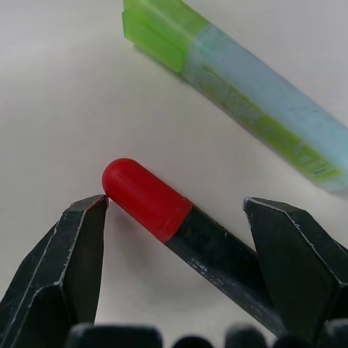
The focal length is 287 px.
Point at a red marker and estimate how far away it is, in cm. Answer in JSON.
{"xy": [175, 222], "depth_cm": 10.1}
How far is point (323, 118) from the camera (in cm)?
11.1
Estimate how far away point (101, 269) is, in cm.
9.2
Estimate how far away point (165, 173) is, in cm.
12.0
